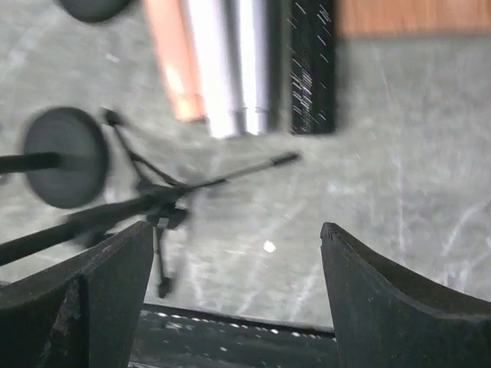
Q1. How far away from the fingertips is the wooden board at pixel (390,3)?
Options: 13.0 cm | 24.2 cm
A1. 24.2 cm

